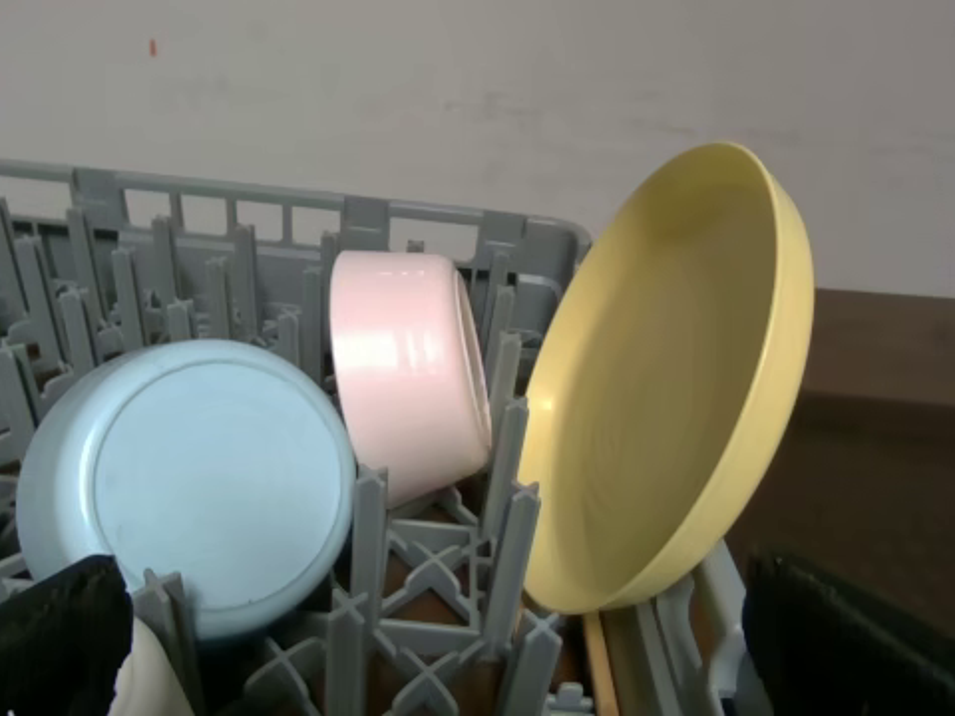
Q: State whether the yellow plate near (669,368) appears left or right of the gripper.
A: Right
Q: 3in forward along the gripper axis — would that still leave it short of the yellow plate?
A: Yes
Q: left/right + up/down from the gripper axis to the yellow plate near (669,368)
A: 3.8in right; 1.7in down
